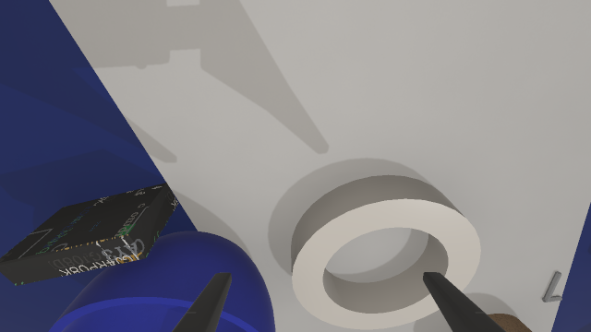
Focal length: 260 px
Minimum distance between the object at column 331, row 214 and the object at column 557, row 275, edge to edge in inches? 3.7
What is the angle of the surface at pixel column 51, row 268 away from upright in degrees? 90
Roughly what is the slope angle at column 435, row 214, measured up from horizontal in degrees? 0
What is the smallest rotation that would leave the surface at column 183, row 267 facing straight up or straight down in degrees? 84
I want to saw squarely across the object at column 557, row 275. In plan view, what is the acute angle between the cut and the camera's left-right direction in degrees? 5
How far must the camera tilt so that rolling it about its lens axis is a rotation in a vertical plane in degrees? 62
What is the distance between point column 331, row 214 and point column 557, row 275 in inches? 7.8
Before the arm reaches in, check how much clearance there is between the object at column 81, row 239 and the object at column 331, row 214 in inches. 2.9
